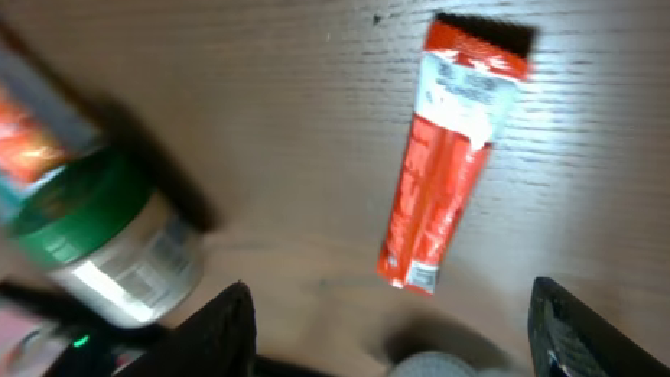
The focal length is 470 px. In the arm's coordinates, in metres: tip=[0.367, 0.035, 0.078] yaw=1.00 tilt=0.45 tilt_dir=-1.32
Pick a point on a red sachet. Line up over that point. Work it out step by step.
Red sachet: pixel (452, 152)
Going straight down, the gripper lands at: (464, 93)
Error right in the picture ≈ -0.002 m
Error up in the picture ≈ -0.025 m
Picture right, in the arm's axes = (cos(yaw), sin(yaw)) = (cos(1.00), sin(1.00)) = (0.540, 0.841)
Picture up, in the arm's axes = (-sin(yaw), cos(yaw)) = (-0.841, 0.540)
Move = error right × picture right + error up × picture up = -0.002 × (0.540, 0.841) + (-0.025) × (-0.841, 0.540) = (0.020, -0.015) m
Target = tip + move = (0.367, 0.035) + (0.020, -0.015) = (0.387, 0.020) m
Distance to move = √(0.020² + (-0.015)²) = 0.025 m
Lined up before moving (within 0.02 m)? 0.025 ≥ 0.02, so no
